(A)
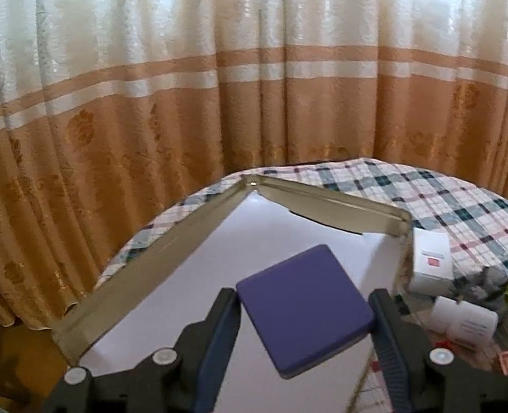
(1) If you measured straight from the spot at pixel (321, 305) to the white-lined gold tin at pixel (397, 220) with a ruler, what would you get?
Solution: roughly 22.9 cm
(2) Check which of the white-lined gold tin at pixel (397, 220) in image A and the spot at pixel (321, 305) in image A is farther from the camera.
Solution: the white-lined gold tin at pixel (397, 220) in image A
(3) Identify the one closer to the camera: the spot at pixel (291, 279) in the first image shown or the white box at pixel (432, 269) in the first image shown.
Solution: the spot at pixel (291, 279) in the first image shown
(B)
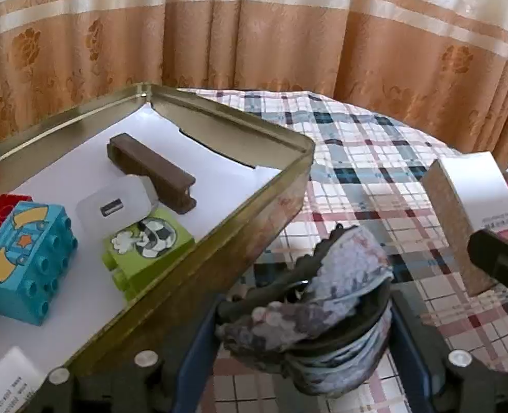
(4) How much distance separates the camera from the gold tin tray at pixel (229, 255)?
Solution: roughly 15.6 cm
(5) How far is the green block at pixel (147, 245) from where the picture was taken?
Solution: roughly 14.3 cm
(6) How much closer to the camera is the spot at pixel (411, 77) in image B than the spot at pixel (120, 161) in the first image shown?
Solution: 12.3 cm
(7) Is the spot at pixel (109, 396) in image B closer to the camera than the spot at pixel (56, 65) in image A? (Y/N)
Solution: Y
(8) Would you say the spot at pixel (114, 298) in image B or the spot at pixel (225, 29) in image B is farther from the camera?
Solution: the spot at pixel (225, 29) in image B
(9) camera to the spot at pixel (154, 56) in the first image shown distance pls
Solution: roughly 55.9 cm
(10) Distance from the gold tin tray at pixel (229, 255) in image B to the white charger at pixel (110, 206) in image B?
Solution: roughly 6.6 cm
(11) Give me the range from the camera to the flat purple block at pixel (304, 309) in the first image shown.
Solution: roughly 10.2 cm
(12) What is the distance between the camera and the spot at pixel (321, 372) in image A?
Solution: roughly 19.8 cm
